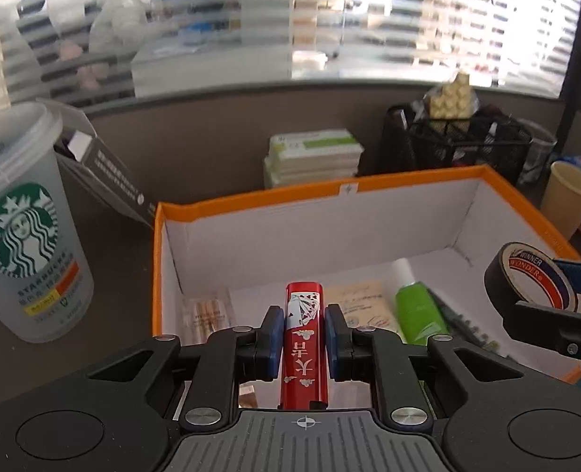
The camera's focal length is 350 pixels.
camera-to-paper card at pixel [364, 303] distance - 27.3 centimetres
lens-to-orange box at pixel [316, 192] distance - 26.0 centimetres
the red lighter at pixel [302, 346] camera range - 11.8 centimetres
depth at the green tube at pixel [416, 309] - 24.9 centimetres
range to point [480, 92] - 41.6 centimetres
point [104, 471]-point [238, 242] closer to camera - point [104, 471]
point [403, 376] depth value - 7.3 centimetres
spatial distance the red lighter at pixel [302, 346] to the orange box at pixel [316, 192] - 15.9 centimetres
